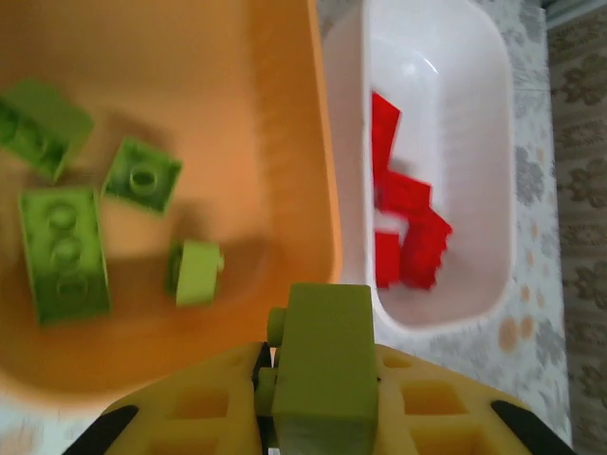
Is the orange tub at (275, 115) or the green brick at (322, 361) the nearer one? Reply in plain English.
The green brick, it seems.
What distance separates the white tub at (494, 142) from the camera? Give it in metres. A rough figure will do. Reply in plain English.
Somewhere near 0.32m.
Ranking point (155, 362) and point (258, 324) by distance from the camera, which comes out farther? Reply in plain English.
I think point (258, 324).
i need the depth for point (45, 305)
Give it in metres. A rough figure will do. Reply in plain English.
0.17m.
point (403, 318) or point (547, 246) nearer to camera
Reply in plain English.
point (403, 318)
Who is nearer to the camera, point (486, 374) or point (192, 189)? Reply in plain English.
Point (192, 189) is closer to the camera.
Length of the straight line joining the orange tub at (275, 115) and the white tub at (494, 142)? Give it in metres. A rough figure will do. Reply in plain English.
Looks like 0.20m.
